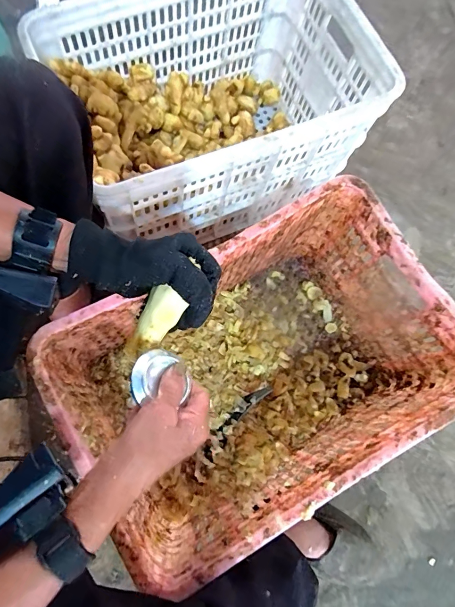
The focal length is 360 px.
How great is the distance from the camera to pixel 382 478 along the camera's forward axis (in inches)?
27.92

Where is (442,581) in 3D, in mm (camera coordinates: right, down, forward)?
(380, 501, 670)

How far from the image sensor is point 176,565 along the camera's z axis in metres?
0.428

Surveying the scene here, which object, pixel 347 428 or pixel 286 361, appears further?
pixel 286 361

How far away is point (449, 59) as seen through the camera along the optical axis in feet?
3.269

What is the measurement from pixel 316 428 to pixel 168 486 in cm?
29.0

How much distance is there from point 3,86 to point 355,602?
91.1 centimetres

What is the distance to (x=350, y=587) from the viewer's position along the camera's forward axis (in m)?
0.648

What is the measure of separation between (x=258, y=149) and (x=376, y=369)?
467mm

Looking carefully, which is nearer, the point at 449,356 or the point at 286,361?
the point at 449,356

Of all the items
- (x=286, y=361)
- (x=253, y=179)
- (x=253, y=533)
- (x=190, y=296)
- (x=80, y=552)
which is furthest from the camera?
(x=286, y=361)

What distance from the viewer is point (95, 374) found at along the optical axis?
63.5 centimetres

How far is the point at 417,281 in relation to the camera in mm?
534

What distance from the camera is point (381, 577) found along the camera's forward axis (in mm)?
663

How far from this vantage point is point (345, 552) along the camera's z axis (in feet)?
2.011

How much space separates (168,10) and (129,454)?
0.735 metres

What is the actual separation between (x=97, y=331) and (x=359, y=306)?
461 mm

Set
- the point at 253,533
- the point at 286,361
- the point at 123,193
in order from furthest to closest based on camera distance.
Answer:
the point at 286,361 > the point at 123,193 > the point at 253,533

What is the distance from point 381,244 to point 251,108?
502mm

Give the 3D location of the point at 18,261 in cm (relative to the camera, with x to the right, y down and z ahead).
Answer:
(-19.4, -3.8, 31.7)

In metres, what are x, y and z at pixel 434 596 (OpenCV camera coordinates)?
(0.364, 0.526, 0.664)

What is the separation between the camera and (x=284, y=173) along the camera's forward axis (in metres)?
0.683
